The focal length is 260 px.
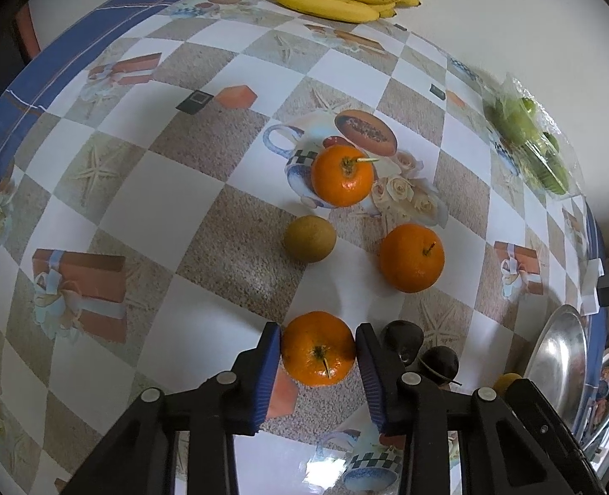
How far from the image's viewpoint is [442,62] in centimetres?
25.8

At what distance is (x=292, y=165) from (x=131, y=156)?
11.5cm

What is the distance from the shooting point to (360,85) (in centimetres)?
19.6

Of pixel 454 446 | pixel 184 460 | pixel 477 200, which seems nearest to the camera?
pixel 184 460

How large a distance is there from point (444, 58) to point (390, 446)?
46.5 centimetres

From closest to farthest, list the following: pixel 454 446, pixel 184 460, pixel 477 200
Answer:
1. pixel 184 460
2. pixel 454 446
3. pixel 477 200

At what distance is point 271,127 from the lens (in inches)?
6.58

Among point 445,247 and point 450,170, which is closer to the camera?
point 445,247

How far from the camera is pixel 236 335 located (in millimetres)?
130

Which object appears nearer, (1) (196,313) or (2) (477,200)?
(1) (196,313)

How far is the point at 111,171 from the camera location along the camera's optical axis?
137mm

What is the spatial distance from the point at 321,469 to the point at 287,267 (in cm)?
12.9

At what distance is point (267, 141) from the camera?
164 millimetres

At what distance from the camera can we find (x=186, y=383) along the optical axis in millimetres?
117

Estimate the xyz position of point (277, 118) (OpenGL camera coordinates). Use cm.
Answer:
(-2.0, 9.3, -17.0)

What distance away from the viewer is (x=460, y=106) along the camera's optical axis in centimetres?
22.8

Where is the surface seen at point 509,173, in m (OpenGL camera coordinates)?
(0.232, 0.089, -0.218)

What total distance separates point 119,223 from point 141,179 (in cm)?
3.1

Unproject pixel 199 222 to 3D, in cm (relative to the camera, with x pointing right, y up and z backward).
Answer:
(-6.1, 1.5, -14.2)

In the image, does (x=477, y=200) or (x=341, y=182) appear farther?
(x=477, y=200)

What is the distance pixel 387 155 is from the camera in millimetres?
181

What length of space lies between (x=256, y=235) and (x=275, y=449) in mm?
126

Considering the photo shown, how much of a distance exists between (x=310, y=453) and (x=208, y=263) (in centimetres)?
12.7
